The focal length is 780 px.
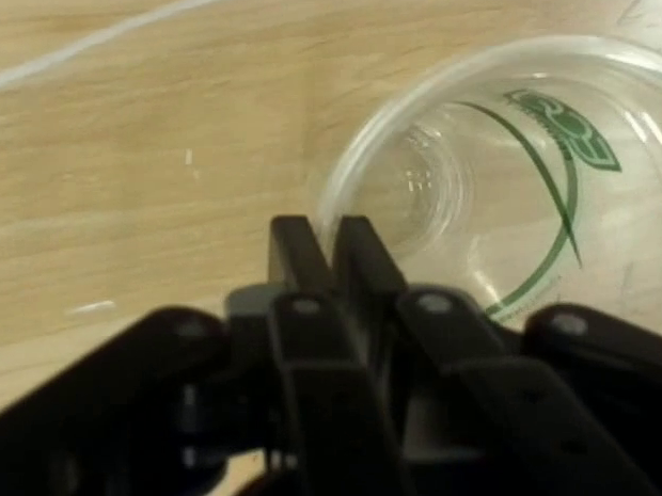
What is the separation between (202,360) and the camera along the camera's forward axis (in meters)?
0.11

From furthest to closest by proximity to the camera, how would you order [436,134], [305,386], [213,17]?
1. [436,134]
2. [213,17]
3. [305,386]

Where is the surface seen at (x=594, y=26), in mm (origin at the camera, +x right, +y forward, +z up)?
(85, 278, 74)

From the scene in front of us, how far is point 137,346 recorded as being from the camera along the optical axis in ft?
0.37

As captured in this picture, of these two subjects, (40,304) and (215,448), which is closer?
(215,448)

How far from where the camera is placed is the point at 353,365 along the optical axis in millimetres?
106

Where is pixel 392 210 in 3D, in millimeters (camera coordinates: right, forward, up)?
(20, 277, 13)

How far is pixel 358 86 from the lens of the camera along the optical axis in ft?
0.88

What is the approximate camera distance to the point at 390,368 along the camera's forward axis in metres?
0.13

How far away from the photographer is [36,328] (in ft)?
0.87

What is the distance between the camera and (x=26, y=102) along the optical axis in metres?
0.25

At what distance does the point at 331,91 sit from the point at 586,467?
195mm

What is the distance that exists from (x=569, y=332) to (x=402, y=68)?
16.1 cm

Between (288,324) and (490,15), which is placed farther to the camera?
(490,15)

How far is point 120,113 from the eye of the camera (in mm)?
253

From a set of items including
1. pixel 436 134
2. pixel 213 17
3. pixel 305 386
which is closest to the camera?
pixel 305 386

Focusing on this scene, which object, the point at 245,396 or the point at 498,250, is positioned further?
the point at 498,250

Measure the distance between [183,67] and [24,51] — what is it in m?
0.05

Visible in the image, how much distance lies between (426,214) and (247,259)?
0.06 meters

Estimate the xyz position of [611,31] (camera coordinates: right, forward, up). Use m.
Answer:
(0.092, 0.281, 0.072)

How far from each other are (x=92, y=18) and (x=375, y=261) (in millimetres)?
149

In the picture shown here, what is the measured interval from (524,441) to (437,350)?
0.03 metres

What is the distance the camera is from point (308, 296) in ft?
0.42
